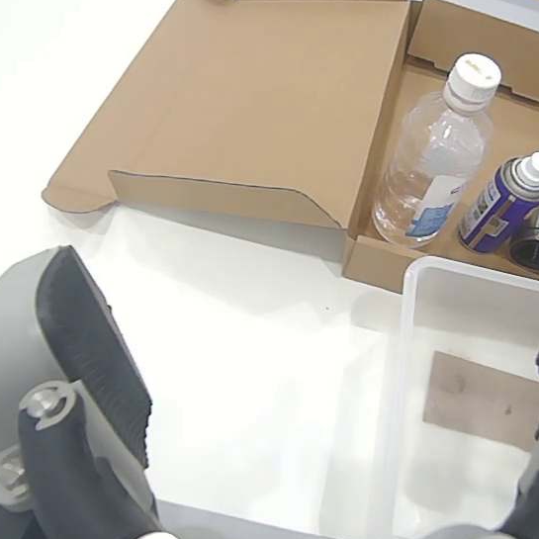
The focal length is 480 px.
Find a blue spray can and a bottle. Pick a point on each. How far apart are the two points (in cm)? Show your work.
Blue spray can: at (517, 188), depth ~ 36.5 cm
Bottle: at (442, 136), depth ~ 31.8 cm
Gap across the image ~ 7.5 cm
Depth gap = 36.5 - 31.8 = 4.7 cm
Straight-line distance = sqrt(gap across the image**2 + depth gap**2) = sqrt(7.5**2 + 4.7**2) = 8.9 cm
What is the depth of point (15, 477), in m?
0.085
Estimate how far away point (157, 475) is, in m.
0.326
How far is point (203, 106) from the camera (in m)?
0.459
